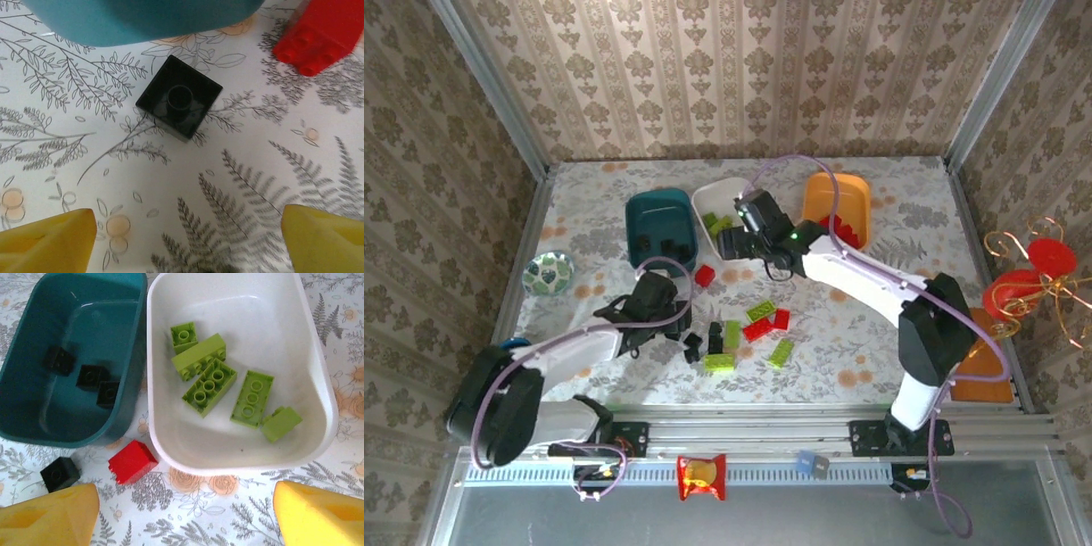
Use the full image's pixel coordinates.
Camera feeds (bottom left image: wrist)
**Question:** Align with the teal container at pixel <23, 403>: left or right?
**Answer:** That's left.

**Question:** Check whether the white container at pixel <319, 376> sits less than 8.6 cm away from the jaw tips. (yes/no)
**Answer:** no

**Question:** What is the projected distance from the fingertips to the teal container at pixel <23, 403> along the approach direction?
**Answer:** About 194 mm.

